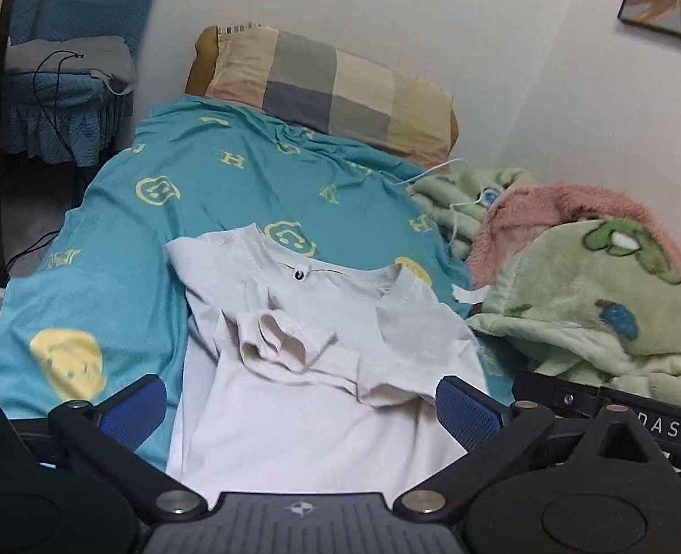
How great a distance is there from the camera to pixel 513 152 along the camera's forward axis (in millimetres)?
1441

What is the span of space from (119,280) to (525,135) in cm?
144.3

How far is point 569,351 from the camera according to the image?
47.9 centimetres

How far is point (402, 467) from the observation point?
11.77 inches

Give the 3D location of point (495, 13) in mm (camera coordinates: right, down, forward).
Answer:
(557, -904, 1187)

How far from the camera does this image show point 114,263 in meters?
0.411

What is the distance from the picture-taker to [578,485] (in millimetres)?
60

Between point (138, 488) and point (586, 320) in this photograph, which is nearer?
point (138, 488)

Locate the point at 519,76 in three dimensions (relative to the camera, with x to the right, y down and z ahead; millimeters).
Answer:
(674, -727, 1332)

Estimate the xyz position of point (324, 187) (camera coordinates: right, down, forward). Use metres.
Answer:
(-0.029, -0.165, 0.770)

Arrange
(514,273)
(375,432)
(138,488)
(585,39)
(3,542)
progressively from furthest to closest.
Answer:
(585,39) → (514,273) → (375,432) → (138,488) → (3,542)

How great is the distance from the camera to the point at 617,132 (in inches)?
38.82

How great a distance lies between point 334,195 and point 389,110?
484mm

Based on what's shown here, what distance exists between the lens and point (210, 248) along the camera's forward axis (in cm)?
41.0

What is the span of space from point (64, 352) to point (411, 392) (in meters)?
0.281

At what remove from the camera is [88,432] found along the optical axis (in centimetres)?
7.5

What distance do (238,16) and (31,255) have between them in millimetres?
927

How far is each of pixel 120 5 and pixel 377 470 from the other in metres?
1.387

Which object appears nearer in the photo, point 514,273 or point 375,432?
point 375,432

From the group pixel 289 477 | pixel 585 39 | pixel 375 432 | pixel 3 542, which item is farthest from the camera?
pixel 585 39

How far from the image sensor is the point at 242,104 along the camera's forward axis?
94.7 cm

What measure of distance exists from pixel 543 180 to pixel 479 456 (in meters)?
1.404

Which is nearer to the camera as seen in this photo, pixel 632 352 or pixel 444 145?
pixel 632 352
